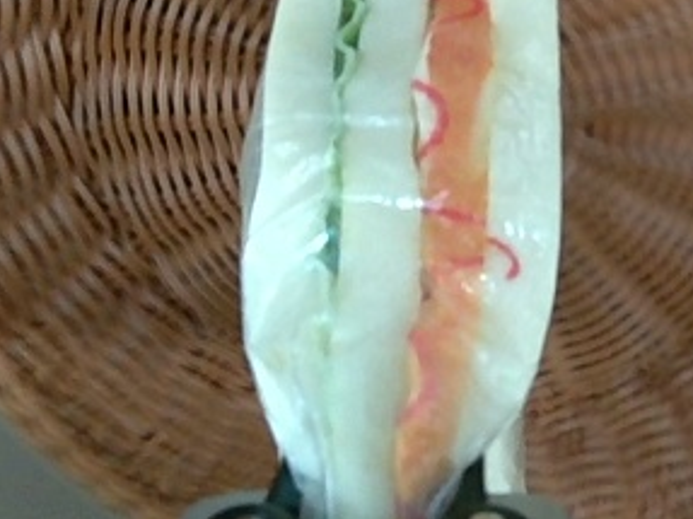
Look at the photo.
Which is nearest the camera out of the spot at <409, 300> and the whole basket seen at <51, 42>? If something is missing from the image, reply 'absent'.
spot at <409, 300>
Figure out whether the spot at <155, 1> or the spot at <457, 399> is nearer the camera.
spot at <457, 399>
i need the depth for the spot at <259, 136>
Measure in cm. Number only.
14.8
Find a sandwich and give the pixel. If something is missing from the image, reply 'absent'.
<399, 259>
